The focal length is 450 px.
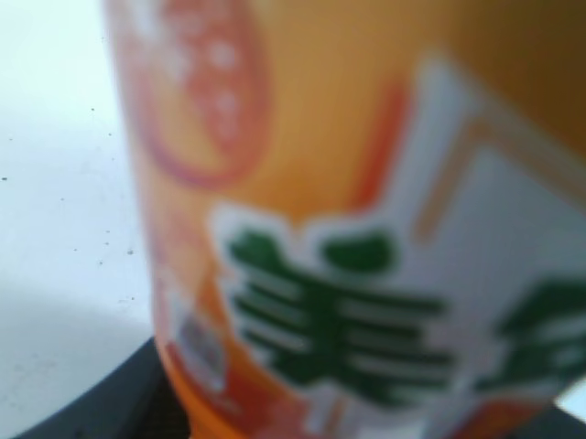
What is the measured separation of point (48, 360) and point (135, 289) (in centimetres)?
3.9

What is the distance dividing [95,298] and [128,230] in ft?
0.12

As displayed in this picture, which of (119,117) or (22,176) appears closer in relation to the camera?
(22,176)

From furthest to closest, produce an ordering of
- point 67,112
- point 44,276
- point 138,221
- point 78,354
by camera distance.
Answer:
point 67,112 > point 138,221 > point 44,276 > point 78,354

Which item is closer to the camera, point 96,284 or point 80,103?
point 96,284

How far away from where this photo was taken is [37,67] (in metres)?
0.29

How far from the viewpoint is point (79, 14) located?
339 millimetres

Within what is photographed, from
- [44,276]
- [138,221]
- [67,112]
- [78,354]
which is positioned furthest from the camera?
[67,112]

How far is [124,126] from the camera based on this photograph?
25.8cm

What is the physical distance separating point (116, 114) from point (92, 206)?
72 mm

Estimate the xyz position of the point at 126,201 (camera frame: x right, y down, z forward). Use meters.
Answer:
(-0.081, -0.001, 0.221)

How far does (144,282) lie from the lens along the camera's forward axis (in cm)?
19.2

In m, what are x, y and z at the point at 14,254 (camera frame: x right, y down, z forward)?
(-0.120, 0.022, 0.195)

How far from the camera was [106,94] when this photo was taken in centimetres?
27.8

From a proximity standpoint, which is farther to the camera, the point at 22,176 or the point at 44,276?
the point at 22,176

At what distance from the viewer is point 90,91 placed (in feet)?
0.91

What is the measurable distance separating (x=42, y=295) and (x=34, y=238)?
0.03m

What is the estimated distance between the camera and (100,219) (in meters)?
0.21

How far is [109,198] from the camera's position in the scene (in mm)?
222

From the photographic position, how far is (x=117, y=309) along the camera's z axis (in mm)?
183

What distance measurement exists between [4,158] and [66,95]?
5.9cm

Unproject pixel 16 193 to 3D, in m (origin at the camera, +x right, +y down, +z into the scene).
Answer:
(-0.133, -0.005, 0.218)
